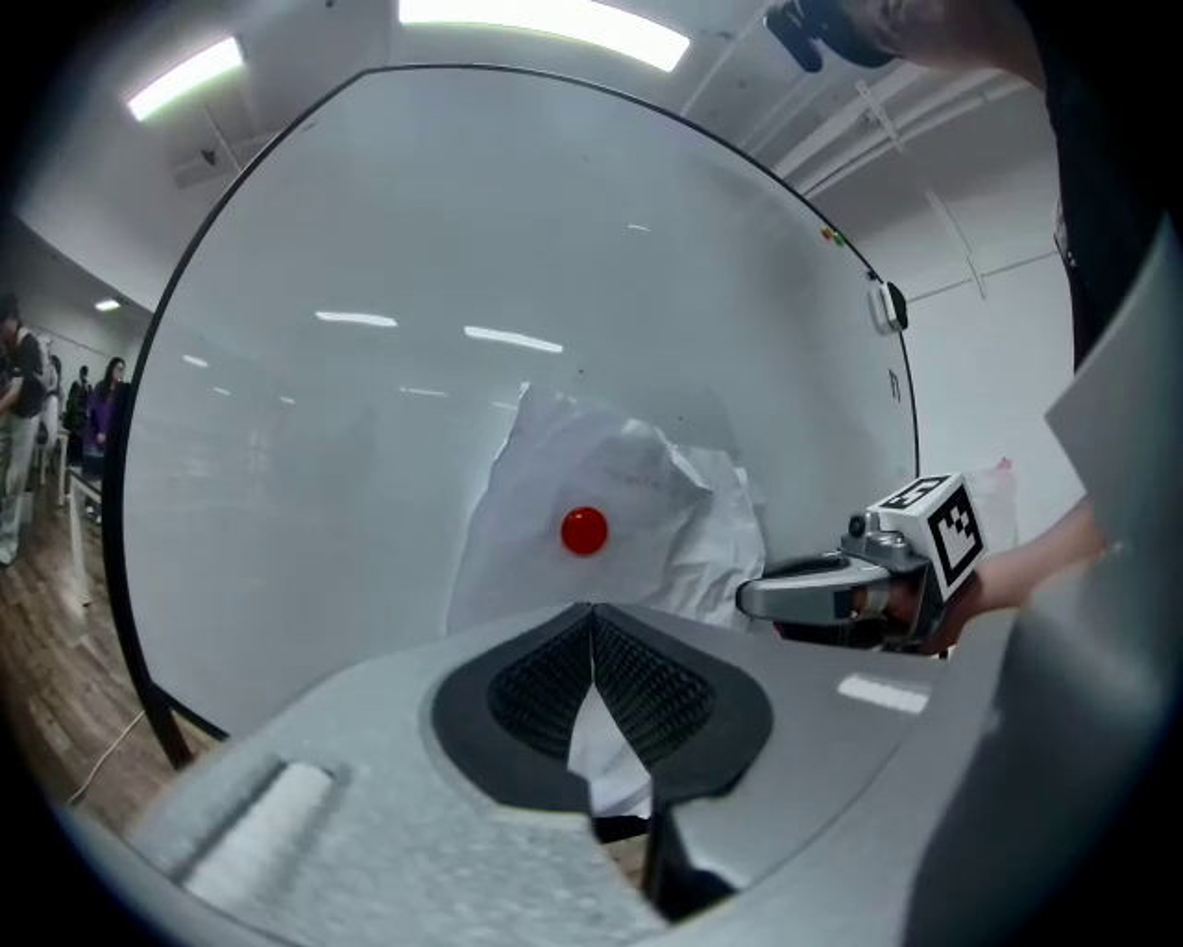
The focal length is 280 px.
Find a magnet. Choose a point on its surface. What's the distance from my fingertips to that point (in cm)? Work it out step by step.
Where the fingertips would meet: at (611, 598), depth: about 11.0 cm
Magnet: at (583, 531), depth: about 17.5 cm
Ahead = object depth - fingertip depth = 17.5 - 11.0 = 6.5 cm
Right of the fingertips: about -1.4 cm
Down from the fingertips: about -1.4 cm
Straight-line distance = sqrt(ahead^2 + right^2 + down^2) = sqrt(6.5^2 + (-1.4)^2 + (-1.4)^2) = 6.8 cm
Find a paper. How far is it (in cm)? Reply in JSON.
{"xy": [636, 505], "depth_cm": 18.8}
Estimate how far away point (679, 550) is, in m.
0.192
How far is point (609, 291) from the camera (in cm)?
19.7
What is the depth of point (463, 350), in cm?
16.4
